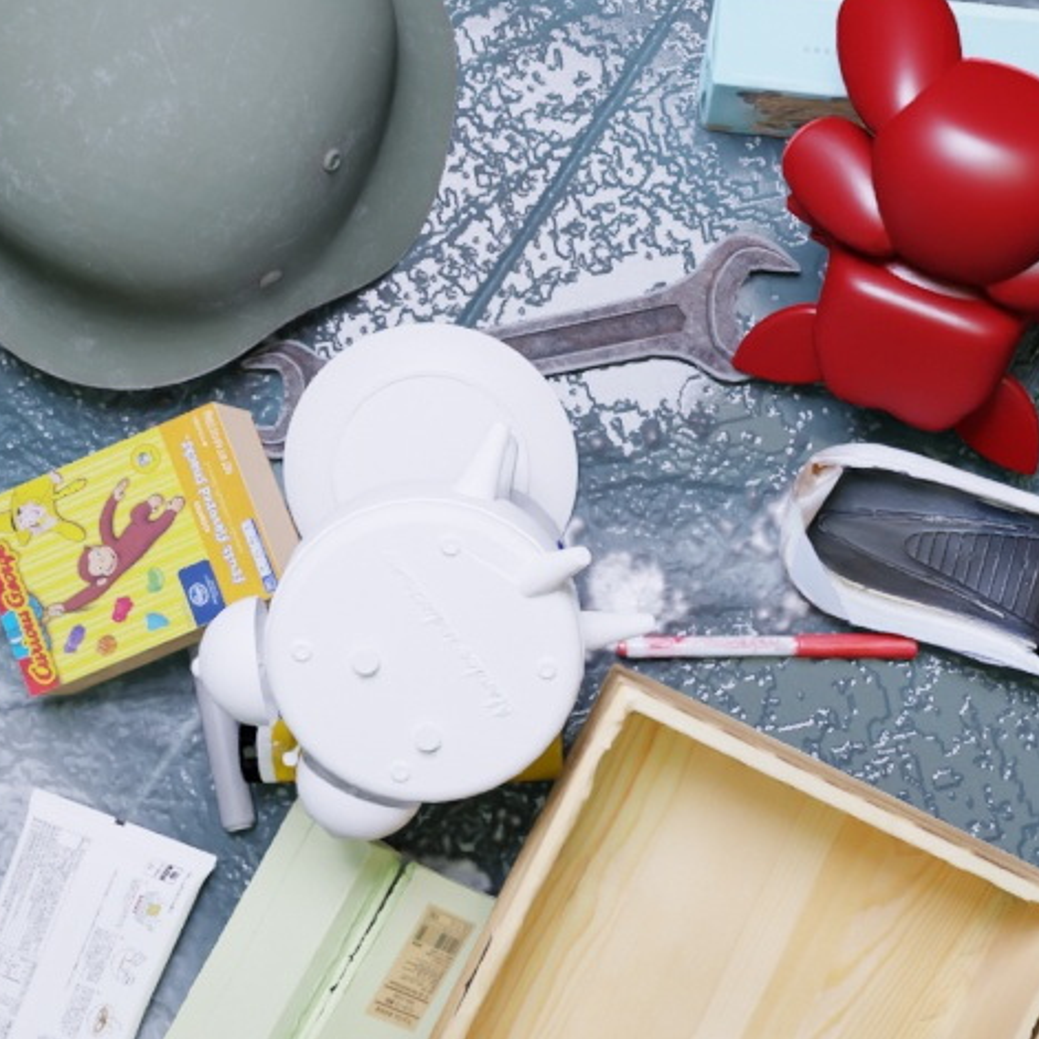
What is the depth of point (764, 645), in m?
0.952
